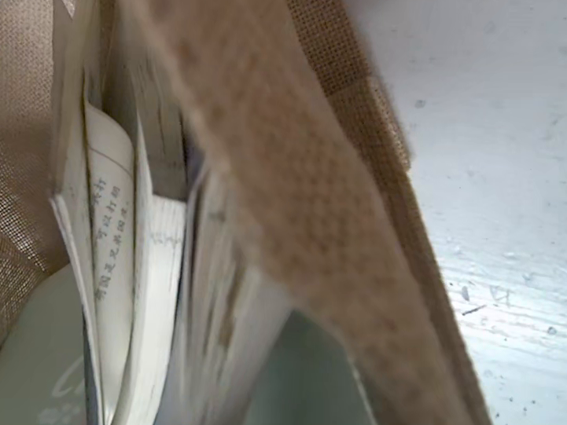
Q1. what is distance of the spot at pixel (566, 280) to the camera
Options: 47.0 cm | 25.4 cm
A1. 25.4 cm

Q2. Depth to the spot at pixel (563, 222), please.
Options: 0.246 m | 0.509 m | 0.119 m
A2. 0.246 m

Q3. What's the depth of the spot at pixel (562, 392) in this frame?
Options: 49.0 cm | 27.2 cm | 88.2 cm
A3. 27.2 cm

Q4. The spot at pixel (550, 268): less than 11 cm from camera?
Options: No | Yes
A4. No

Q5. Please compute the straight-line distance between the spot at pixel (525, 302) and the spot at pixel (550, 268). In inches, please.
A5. 0.7 in.

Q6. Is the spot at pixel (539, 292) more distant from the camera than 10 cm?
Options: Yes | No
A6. Yes

